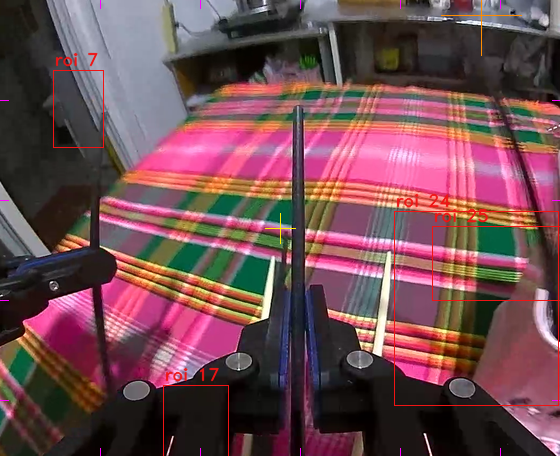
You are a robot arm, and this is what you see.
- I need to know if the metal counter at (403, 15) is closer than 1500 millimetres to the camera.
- Yep.
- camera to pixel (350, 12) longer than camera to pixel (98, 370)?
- Yep.
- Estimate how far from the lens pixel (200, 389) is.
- I'd say 69 millimetres.
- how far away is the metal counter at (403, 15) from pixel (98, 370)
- Somewhere around 1256 millimetres.
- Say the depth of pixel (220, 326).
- It's 253 millimetres away.
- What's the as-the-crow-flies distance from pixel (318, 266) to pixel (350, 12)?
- I get 1195 millimetres.
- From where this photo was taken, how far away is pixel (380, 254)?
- It's 265 millimetres away.
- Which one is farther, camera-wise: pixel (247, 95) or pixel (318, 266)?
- Pixel (247, 95).
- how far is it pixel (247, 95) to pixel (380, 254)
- ~448 millimetres
